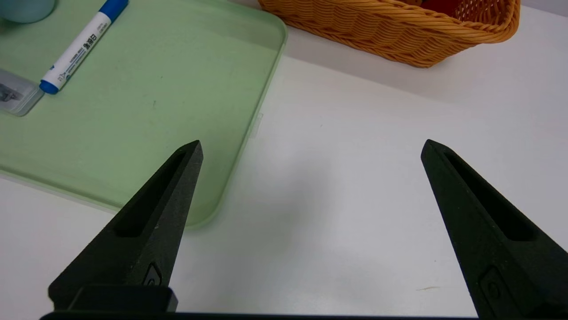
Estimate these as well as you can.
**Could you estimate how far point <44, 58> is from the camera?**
About 30.9cm.

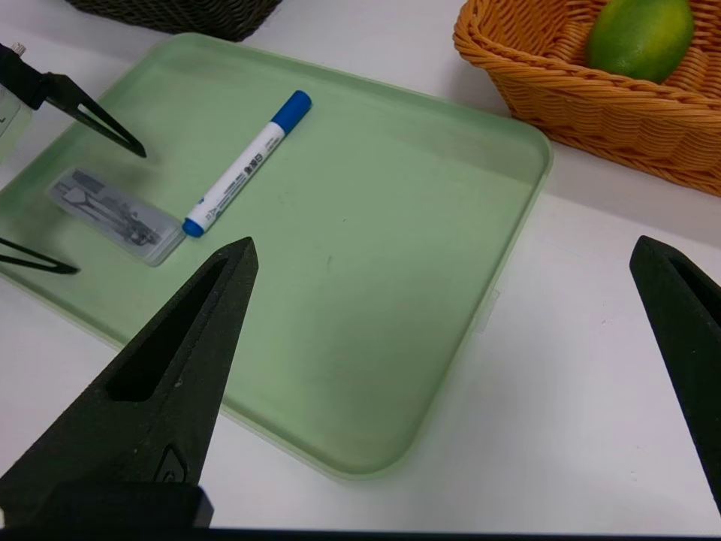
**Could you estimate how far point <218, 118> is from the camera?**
About 41.9cm.

